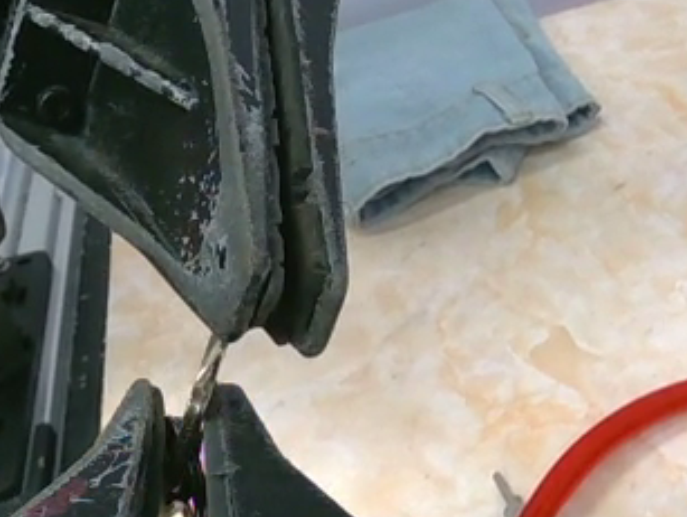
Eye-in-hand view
Depth of the point at <605, 57> from the viewer (centimeters)? Just the number. -> 63.6
Depth of the point at <285, 395> from the viewer (centimeters)? Just the number. -> 46.1
Depth of the point at <164, 79> from the viewer (centimeters)? Just the number. -> 13.3
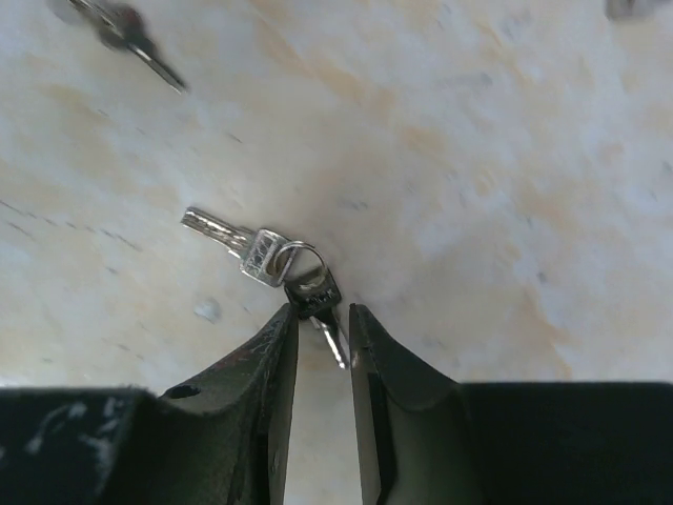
Depth of the point at <80, 20> from the viewer (centimeters)? Just the number. -> 12.7
Depth of the point at <528, 403> from the viewer (centimeters)? Just the number. -> 3.4
Depth of the point at <279, 208> from the viewer (centimeters)? Just the number. -> 14.4
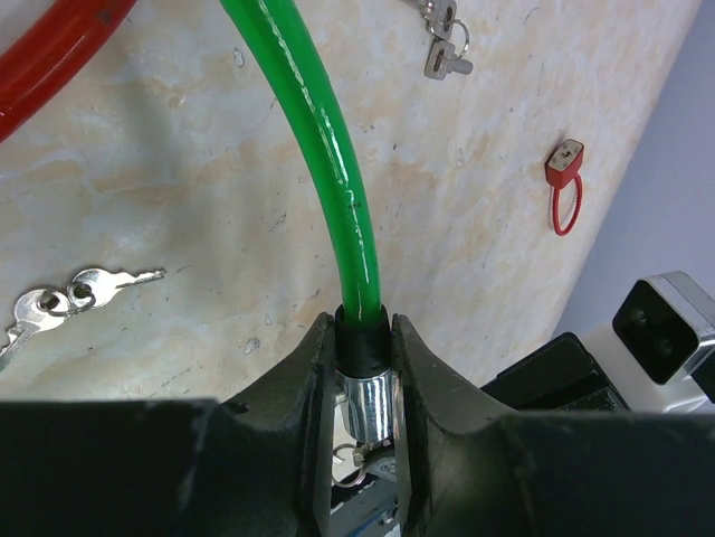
Depth of the point at <607, 59> from the viewer (centimeters)? Just the number. -> 39.2
Depth of the point at <299, 36> from the viewer (centimeters)? Just the number. -> 8.2
Depth of the point at <356, 426> from the viewer (centimeters)? Just the number. -> 15.6
